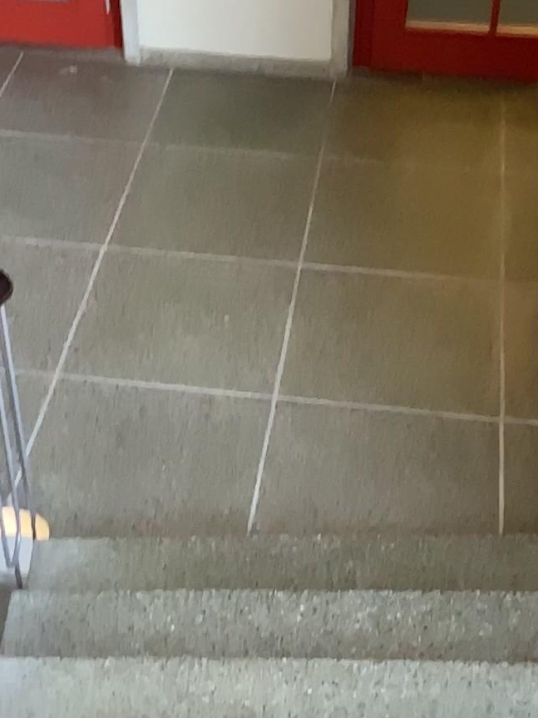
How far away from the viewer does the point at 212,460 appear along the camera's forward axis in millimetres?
4076

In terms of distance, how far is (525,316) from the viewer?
4.50m

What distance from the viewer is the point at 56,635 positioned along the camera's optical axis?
3.23 m

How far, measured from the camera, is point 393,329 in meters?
4.51

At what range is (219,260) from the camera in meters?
4.79

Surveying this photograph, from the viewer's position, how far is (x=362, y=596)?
11.3 ft

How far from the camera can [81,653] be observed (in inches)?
123

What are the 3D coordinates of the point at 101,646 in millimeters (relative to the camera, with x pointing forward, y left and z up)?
(3156, 391, -665)

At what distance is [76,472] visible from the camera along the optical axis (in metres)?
4.02

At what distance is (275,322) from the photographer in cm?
454
